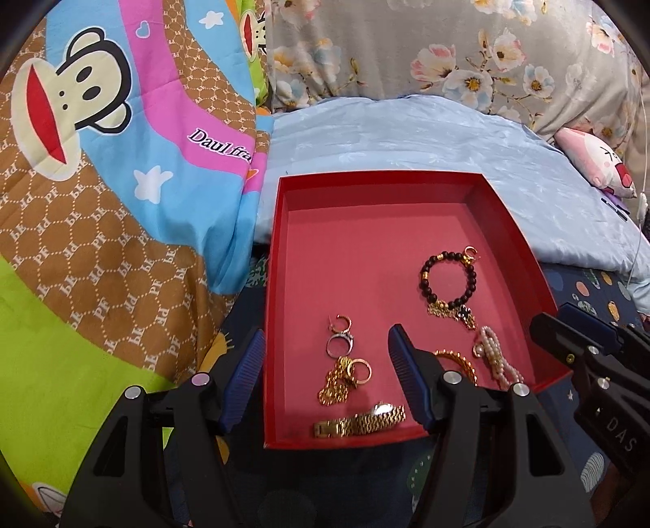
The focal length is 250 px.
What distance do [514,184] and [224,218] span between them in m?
0.50

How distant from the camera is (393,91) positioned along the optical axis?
78.7 cm

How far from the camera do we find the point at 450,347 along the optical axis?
0.18 meters

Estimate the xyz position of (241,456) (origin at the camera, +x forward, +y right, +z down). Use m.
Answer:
(0.139, -0.062, 0.144)

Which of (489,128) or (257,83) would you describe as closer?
(257,83)

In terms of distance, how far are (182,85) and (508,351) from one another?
601mm

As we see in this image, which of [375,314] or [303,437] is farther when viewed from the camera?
[375,314]

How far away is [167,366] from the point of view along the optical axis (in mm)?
164

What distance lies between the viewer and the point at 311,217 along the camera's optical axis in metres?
0.28

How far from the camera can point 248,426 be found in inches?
6.21

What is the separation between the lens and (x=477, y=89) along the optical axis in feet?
2.20

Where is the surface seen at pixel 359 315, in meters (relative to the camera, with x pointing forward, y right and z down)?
(0.209, 0.029, 0.044)

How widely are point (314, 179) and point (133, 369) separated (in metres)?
0.25

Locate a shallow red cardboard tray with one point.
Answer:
[284,260]

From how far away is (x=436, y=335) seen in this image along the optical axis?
19.3 cm

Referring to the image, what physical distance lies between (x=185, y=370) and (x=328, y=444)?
15.1 cm

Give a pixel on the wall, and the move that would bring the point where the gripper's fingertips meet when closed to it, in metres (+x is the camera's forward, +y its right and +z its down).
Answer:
(345,441), offset (-0.006, 0.013, 0.074)

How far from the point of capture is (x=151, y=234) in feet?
0.76

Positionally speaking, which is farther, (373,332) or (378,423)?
(373,332)
